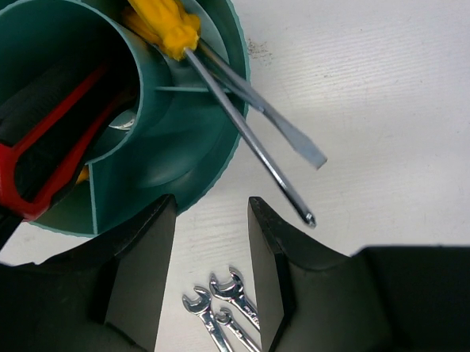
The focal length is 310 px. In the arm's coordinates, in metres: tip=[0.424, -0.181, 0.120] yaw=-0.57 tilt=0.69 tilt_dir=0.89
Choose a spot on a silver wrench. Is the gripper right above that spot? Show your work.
Silver wrench: pixel (224, 316)
Where the gripper would land: (210, 198)
Gap right in the image ≈ 0.017 m
Gap up in the image ≈ -0.143 m
Image right, in the arm's axes = (cos(yaw), sin(yaw)) = (cos(-0.57), sin(-0.57)) = (0.842, -0.540)
Image up, in the arm's axes = (-sin(yaw), cos(yaw)) = (0.540, 0.842)
Move = gap right × image right + gap up × image up = 0.017 × (0.842, -0.540) + (-0.143) × (0.540, 0.842) = (-0.063, -0.130) m
Target = tip + move = (0.424, -0.181) + (-0.063, -0.130) = (0.361, -0.311) m
Length of the move = √((-0.063)² + (-0.130)²) = 0.144 m
Lined up (within 0.02 m)? 0.144 ≥ 0.02, so no
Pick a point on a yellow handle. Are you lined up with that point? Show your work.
Yellow handle: pixel (163, 23)
Where the gripper would land: (210, 198)
Gap right in the image ≈ -0.021 m
Gap up in the image ≈ 0.083 m
Image right, in the arm's axes = (cos(yaw), sin(yaw)) = (cos(-0.57), sin(-0.57)) = (0.842, -0.540)
Image up, in the arm's axes = (-sin(yaw), cos(yaw)) = (0.540, 0.842)
Move = gap right × image right + gap up × image up = -0.021 × (0.842, -0.540) + 0.083 × (0.540, 0.842) = (0.027, 0.081) m
Target = tip + move = (0.424, -0.181) + (0.027, 0.081) = (0.451, -0.100) m
Length of the move = √(0.027² + 0.081²) = 0.085 m
Lined up (within 0.02 m)? 0.085 ≥ 0.02, so no
